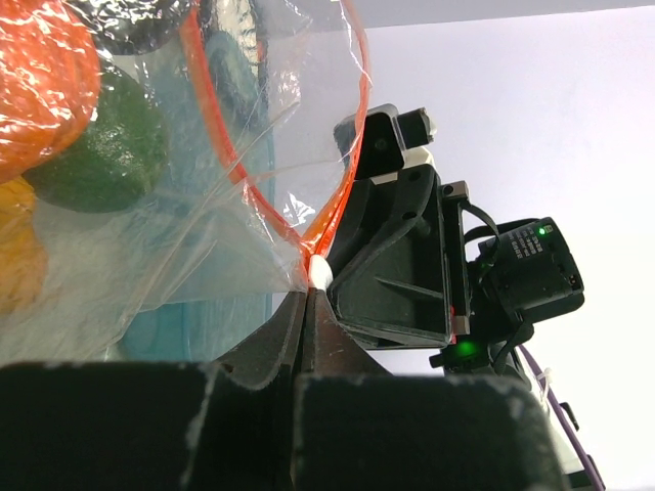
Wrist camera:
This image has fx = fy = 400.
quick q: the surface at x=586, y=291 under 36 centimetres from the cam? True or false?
False
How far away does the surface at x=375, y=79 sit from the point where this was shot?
About 81.3 centimetres
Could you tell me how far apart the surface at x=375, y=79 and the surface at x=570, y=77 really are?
About 37.5 centimetres
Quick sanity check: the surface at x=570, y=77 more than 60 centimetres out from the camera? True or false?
True
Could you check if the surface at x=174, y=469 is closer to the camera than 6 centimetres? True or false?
True
